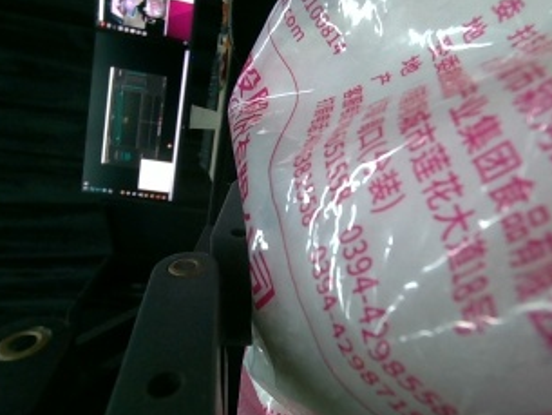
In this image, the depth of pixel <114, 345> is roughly 0.076 m.
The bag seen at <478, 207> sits 0.058 m from the camera.
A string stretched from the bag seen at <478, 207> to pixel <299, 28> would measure 0.068 m.
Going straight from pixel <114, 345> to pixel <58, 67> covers 2.140 m.
